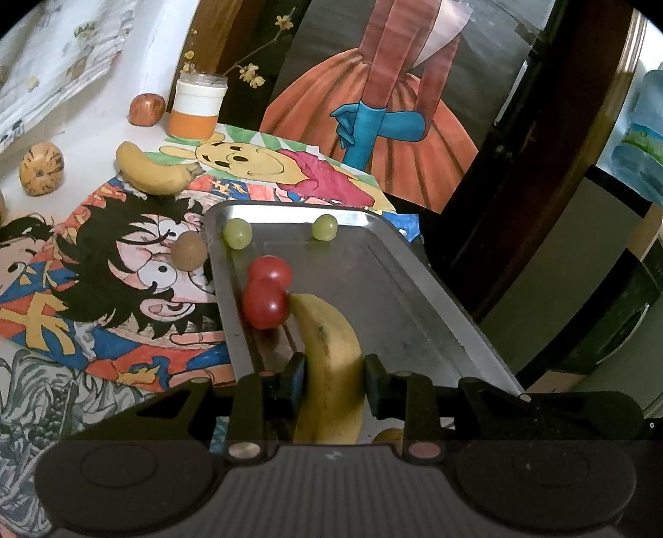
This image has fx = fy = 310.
Is the banana located at (330, 364) set back farther from the camera than the metal tray located at (406, 315)? Reply YES or NO. NO
What depth does the camera see the spot at (299, 125) at? about 698mm
Which of these two is further from the camera: the spot at (126, 309), the spot at (504, 138)? the spot at (504, 138)
Tell me how far into the scene the spot at (126, 376) sits, measured from the camera. about 126mm
How far is the spot at (424, 275) from me, looking through this camera? about 291mm
closest to cam between the spot at (509, 351) and the spot at (227, 37)? the spot at (227, 37)
